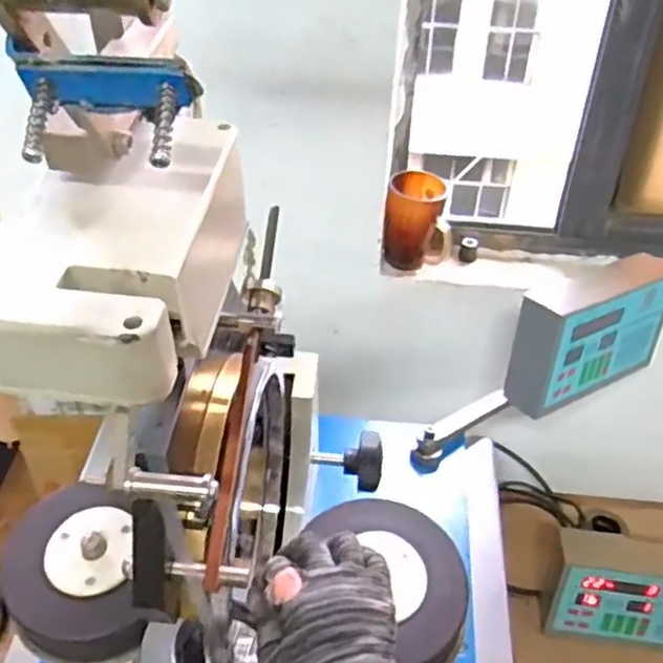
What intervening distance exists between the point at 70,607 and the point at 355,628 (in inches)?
8.22

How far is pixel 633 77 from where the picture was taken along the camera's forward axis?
2.917 ft

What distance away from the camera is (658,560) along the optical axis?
2.898ft

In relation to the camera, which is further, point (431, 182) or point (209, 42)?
point (431, 182)

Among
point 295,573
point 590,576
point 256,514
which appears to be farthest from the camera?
point 590,576

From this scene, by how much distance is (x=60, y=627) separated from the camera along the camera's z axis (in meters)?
0.50

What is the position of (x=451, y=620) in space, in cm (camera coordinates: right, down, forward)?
(8.5, 20.4, 50.0)

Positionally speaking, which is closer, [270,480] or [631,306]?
[270,480]

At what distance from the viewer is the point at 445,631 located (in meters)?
0.50

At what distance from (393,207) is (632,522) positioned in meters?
0.61

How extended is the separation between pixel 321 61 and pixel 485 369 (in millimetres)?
480

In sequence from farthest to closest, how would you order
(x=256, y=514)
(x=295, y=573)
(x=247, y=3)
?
1. (x=247, y=3)
2. (x=256, y=514)
3. (x=295, y=573)

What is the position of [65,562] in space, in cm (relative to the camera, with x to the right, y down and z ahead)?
(-19.6, 17.0, 52.2)

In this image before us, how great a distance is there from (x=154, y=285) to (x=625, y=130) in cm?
86.4

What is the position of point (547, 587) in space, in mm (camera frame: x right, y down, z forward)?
(299, 355, 984)

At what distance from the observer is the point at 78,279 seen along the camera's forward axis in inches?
9.02

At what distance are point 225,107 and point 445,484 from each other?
523 millimetres

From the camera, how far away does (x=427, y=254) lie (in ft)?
3.15

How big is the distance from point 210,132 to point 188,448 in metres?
0.25

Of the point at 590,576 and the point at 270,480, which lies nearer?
the point at 270,480

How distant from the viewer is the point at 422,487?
86.0 cm

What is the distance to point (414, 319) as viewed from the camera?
1.01m

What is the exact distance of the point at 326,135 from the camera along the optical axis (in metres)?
0.86
